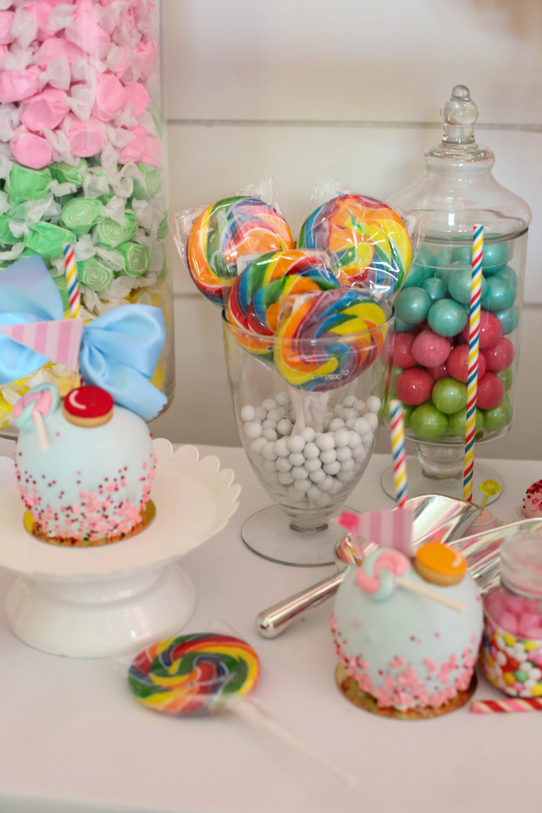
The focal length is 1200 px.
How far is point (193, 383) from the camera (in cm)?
113.9
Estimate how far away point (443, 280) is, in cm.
86.6
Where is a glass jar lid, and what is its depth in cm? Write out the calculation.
Position in the image: (461, 184)
Opposite edges: (454, 88), (471, 237)
Size in pixels = √((471 − 454)² + (237 − 88)²) = 150 px
Actual size ≈ 11.2 cm
Distance = focal length × actual size ÷ size in pixels = 1200 × 11.2 ÷ 150 = 89.6 cm
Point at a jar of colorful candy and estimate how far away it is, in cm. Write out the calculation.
Position in the image: (448, 303)
Opposite edges: (444, 492), (467, 89)
Size in pixels = √((467 − 444)² + (492 − 89)²) = 404 px
Actual size ≈ 29.5 cm
Distance = focal length × actual size ÷ size in pixels = 1200 × 29.5 ÷ 404 = 87.6 cm
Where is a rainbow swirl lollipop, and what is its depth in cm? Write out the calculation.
Position in the image: (192, 673)
Opposite edges: (129, 683), (259, 662)
Size in pixels = √((259 − 129)² + (683 − 662)²) = 132 px
Actual size ≈ 7.4 cm
Distance = focal length × actual size ÷ size in pixels = 1200 × 7.4 ÷ 132 = 67.3 cm
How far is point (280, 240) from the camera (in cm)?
81.5
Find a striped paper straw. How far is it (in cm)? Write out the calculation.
Position in the image: (473, 362)
Opposite edges: (468, 501), (478, 225)
Size in pixels = √((478 − 468)² + (501 − 225)²) = 276 px
Actual size ≈ 18.8 cm
Distance = focal length × actual size ÷ size in pixels = 1200 × 18.8 ÷ 276 = 81.7 cm
